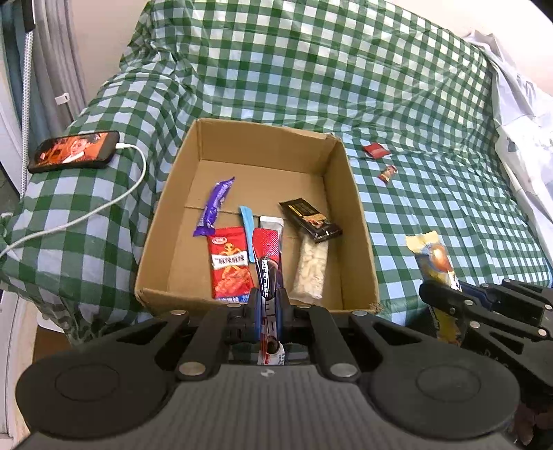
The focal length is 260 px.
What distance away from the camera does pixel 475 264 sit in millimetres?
480

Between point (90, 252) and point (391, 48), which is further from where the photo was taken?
point (391, 48)

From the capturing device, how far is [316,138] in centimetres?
46.0

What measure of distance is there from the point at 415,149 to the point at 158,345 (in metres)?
0.89

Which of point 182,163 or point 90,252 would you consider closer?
point 90,252

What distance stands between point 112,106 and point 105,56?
1.925 feet

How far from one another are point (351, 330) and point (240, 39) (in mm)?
731

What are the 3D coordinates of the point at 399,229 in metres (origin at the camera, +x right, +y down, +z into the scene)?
(0.286, -0.003, 0.514)

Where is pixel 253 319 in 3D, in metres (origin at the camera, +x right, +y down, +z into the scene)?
(-0.006, 0.035, 0.098)

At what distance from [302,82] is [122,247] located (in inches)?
24.68

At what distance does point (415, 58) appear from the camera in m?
0.58

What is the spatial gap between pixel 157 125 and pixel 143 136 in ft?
0.23

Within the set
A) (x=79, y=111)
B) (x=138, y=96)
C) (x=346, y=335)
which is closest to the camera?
(x=346, y=335)

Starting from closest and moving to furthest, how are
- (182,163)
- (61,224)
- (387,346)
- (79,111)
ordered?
(387,346), (61,224), (182,163), (79,111)

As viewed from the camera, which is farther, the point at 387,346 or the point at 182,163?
the point at 182,163

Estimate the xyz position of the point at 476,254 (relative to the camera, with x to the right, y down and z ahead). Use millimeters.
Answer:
(531, 60, 496)

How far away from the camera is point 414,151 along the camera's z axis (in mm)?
708

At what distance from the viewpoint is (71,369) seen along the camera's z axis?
46 mm

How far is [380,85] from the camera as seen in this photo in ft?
2.12

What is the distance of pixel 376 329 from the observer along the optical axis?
82 mm

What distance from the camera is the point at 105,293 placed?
0.874ft

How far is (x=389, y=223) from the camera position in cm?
52.1

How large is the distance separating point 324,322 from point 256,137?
439 millimetres
